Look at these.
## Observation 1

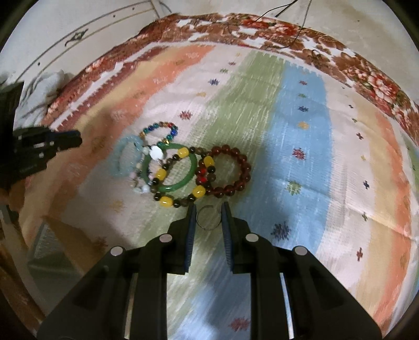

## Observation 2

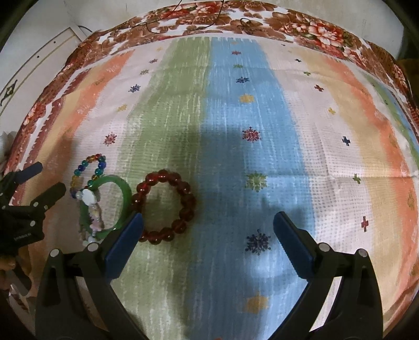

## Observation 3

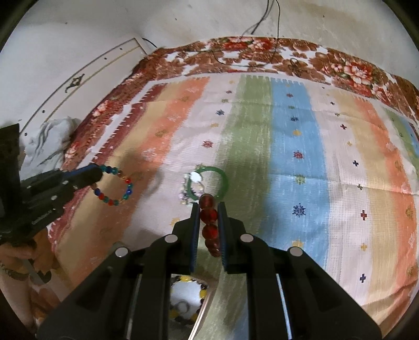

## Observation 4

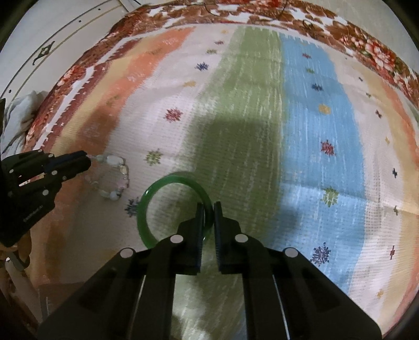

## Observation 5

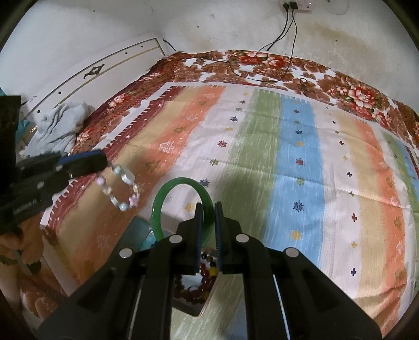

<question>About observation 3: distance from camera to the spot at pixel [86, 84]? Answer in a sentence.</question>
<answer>The depth of the spot at pixel [86, 84] is 59.9 cm.</answer>
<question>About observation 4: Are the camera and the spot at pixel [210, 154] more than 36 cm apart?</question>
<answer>No.</answer>
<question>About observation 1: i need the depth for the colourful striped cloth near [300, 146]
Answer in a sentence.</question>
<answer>Looking through the camera, the colourful striped cloth near [300, 146] is about 21.6 cm away.</answer>
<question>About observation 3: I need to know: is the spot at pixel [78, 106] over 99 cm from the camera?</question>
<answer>No.</answer>
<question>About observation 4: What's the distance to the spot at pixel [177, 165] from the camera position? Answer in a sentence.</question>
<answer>The range from the camera to the spot at pixel [177, 165] is 16.2 cm.</answer>
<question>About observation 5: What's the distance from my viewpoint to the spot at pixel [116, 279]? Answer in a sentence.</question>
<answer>The z-distance from the camera to the spot at pixel [116, 279] is 4.7 cm.</answer>
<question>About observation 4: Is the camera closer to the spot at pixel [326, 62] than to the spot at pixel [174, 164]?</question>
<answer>No.</answer>
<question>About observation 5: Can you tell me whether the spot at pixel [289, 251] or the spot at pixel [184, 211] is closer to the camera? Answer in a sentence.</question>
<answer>Of the spot at pixel [289, 251] and the spot at pixel [184, 211], nearest the camera position is the spot at pixel [289, 251].</answer>
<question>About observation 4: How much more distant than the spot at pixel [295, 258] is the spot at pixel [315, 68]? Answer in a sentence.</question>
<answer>How much farther the spot at pixel [315, 68] is than the spot at pixel [295, 258] from the camera: 14.7 cm.</answer>
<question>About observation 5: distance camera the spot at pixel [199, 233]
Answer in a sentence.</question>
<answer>The distance between the camera and the spot at pixel [199, 233] comes out to 8.5 cm.</answer>
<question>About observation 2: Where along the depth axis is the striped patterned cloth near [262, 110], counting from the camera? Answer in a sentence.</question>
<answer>The striped patterned cloth near [262, 110] lies at roughly 19.5 cm from the camera.</answer>
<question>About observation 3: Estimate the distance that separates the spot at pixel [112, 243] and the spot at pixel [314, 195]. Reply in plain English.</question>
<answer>Straight-line distance, the spot at pixel [112, 243] to the spot at pixel [314, 195]: 37.5 cm.</answer>
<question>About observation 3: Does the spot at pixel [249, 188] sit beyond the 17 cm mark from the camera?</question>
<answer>Yes.</answer>
